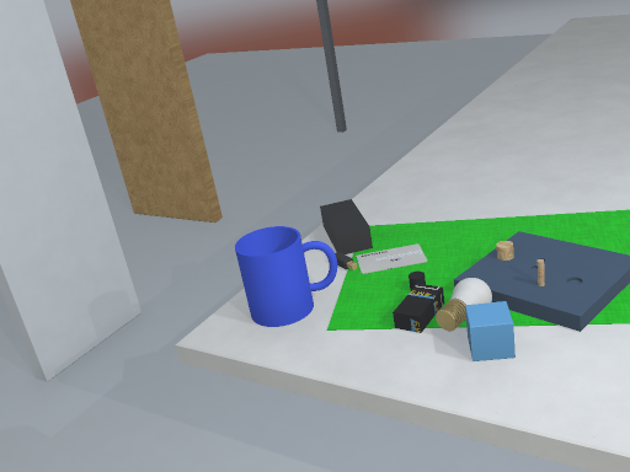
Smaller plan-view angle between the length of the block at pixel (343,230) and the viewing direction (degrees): 6
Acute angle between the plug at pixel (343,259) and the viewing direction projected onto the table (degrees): 29
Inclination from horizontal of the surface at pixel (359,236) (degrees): 89
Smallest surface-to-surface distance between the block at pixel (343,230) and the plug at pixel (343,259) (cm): 1
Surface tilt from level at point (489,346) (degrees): 90
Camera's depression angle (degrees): 25
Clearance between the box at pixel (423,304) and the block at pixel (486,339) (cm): 5
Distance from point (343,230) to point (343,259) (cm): 5
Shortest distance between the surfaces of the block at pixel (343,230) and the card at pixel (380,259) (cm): 1
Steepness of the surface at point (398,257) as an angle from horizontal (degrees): 0
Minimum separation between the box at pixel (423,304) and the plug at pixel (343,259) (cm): 12
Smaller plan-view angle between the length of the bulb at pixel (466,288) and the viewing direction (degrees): 46
